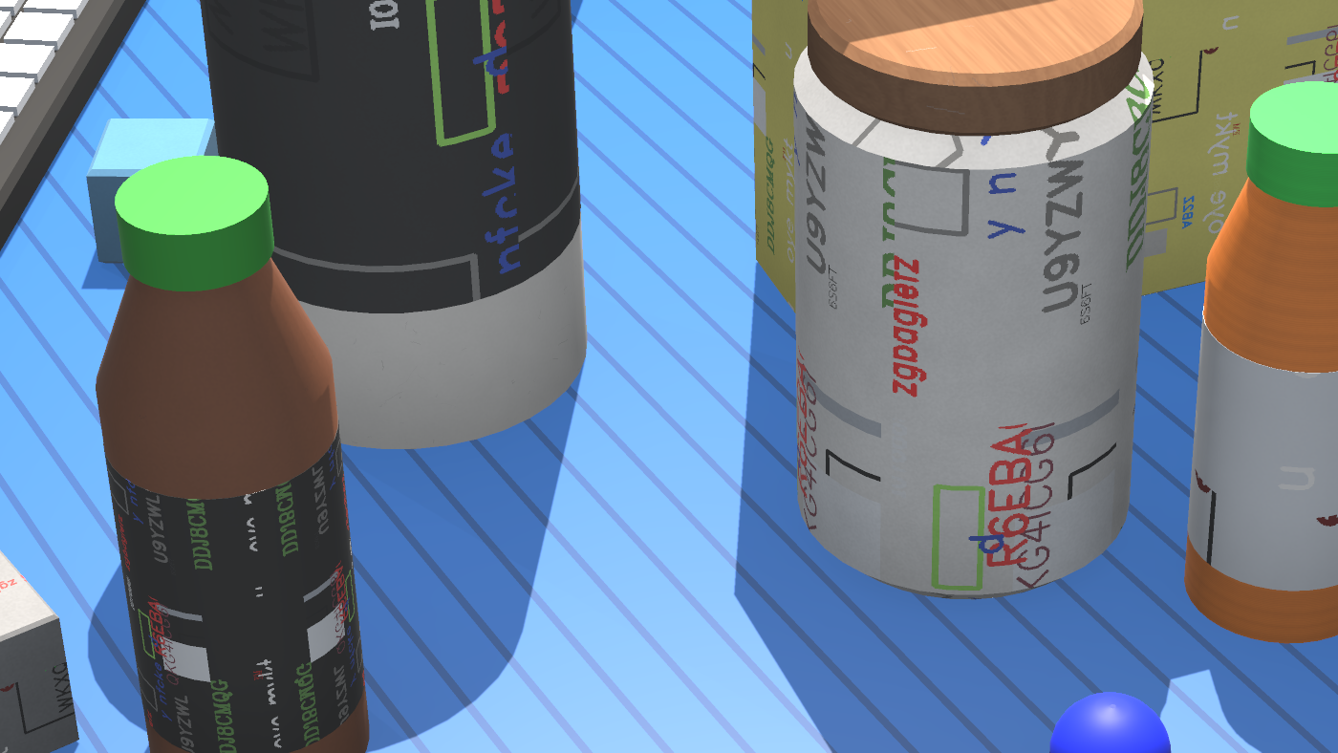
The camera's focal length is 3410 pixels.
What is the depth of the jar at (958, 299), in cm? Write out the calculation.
Real size ≈ 7.6 cm
Edges: (795, 299), (1140, 299)
Apparent size = 1140 − 795 = 345 px
Depth = focal length × real size / apparent size = 3410 × 7.6 / 345 = 75.1 cm
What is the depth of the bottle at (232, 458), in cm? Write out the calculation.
Real size ≈ 4.7 cm
Edges: (107, 472), (340, 447)
Apparent size = √((340 − 107)² + (472 − 447)²) = 234 px
Depth = focal length × real size / apparent size = 3410 × 4.7 / 234 = 68.5 cm
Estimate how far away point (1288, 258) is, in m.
0.714
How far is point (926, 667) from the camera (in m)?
0.762
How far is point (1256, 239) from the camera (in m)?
0.718
